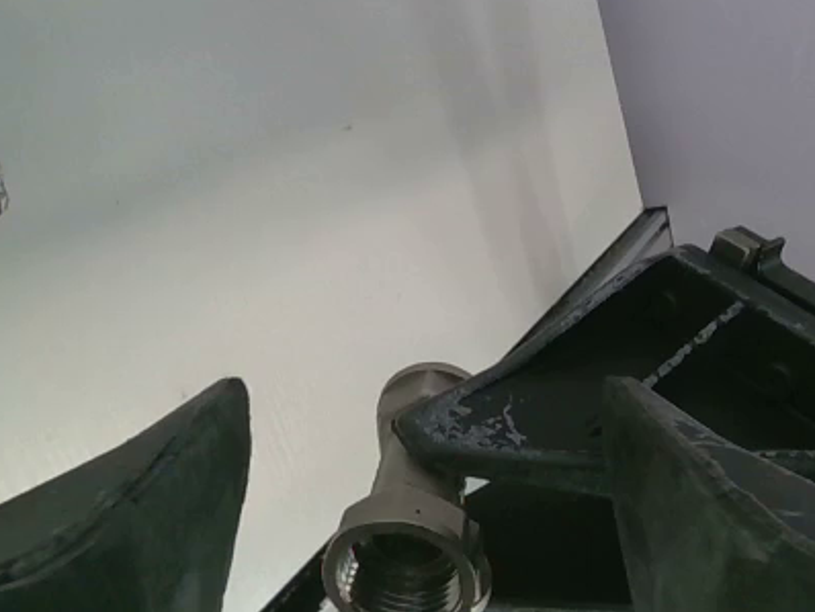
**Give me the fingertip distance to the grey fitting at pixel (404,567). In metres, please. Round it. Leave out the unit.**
0.03

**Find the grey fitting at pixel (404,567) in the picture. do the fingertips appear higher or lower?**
higher

